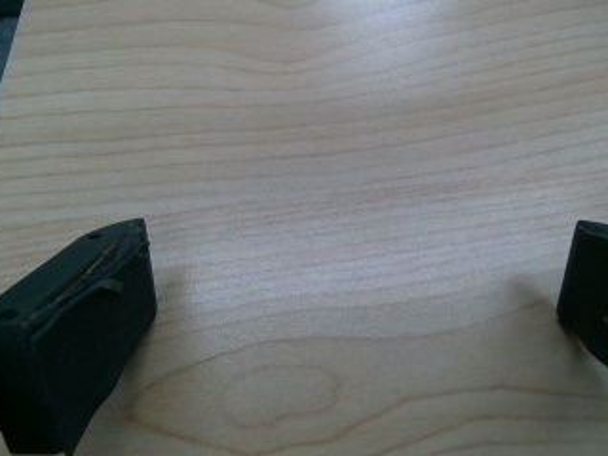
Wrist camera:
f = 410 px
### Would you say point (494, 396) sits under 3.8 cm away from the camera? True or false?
False

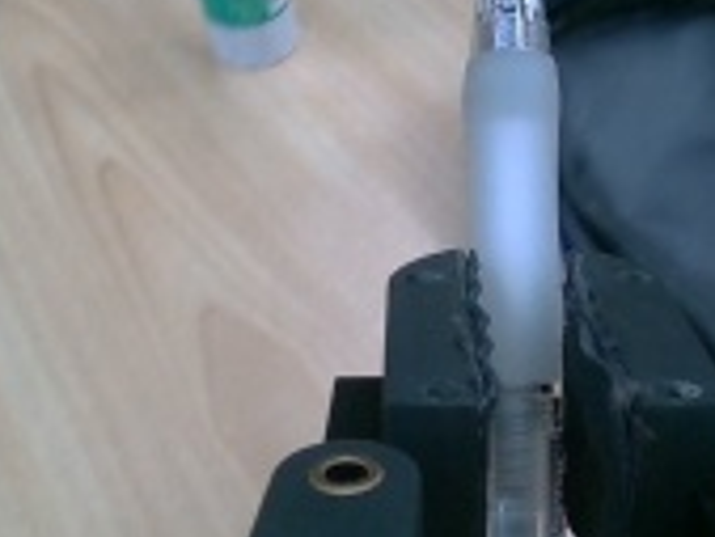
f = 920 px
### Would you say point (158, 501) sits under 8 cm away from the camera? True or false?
False

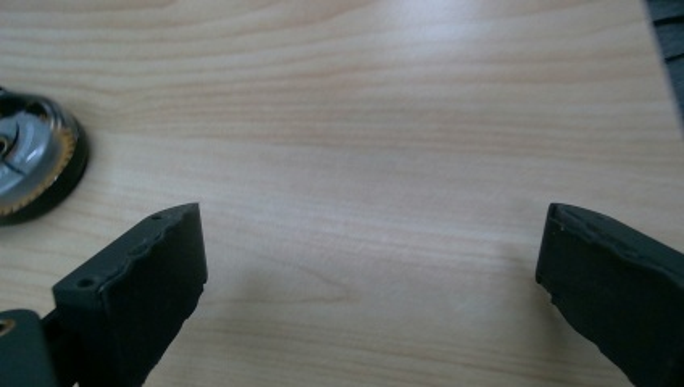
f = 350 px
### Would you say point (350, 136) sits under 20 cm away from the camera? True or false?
True

